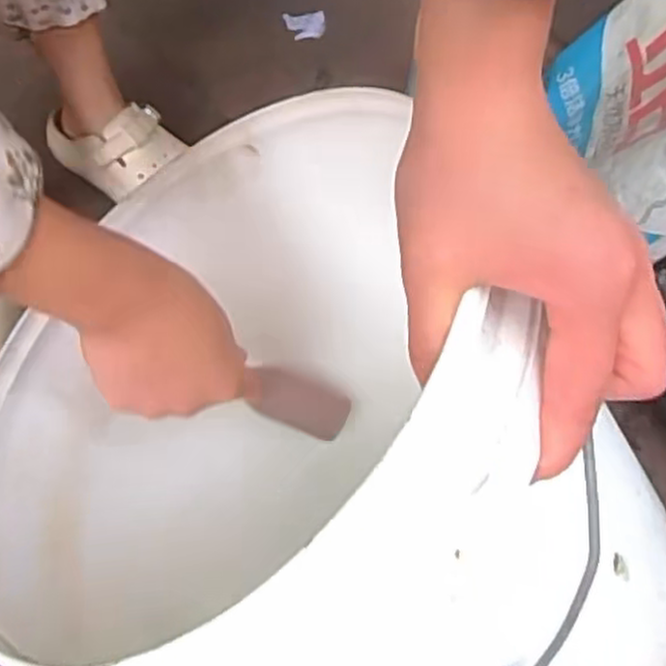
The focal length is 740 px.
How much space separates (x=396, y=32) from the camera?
3.108 ft

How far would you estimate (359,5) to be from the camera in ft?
3.075

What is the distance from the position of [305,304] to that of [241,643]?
32.6 cm

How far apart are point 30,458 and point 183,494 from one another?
0.519 ft

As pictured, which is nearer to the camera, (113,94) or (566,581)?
(566,581)

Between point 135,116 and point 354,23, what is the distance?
1.123ft

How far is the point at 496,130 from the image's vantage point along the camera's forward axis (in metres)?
0.247

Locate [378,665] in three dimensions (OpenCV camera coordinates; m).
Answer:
(0.016, 0.123, 0.287)

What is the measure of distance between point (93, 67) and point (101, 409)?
433 millimetres

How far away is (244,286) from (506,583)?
310 millimetres

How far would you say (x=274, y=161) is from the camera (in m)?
0.453

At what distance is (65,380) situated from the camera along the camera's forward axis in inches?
17.69

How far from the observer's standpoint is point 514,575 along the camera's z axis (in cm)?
28.1

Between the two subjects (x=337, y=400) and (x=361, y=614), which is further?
(x=337, y=400)

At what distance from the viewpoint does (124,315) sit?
358 mm

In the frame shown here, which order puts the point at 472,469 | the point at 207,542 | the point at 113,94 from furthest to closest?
the point at 113,94
the point at 207,542
the point at 472,469

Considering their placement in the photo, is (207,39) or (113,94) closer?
(113,94)

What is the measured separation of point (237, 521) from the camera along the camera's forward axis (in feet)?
1.823

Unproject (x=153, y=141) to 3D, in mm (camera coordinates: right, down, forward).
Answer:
(-188, -200, 754)

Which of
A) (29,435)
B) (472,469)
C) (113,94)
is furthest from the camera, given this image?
(113,94)

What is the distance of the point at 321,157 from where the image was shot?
1.487ft

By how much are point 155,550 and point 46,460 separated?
0.459ft

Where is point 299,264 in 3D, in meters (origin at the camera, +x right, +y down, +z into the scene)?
(-0.025, -0.050, 0.538)
